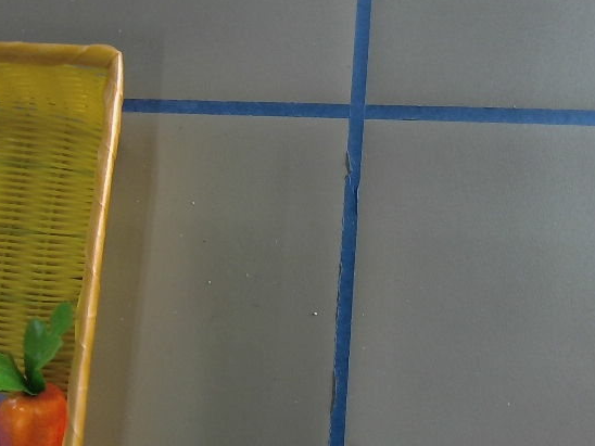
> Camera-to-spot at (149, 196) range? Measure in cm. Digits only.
36.8
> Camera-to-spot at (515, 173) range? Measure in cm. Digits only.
33.0
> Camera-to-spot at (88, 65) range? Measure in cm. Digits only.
31.4
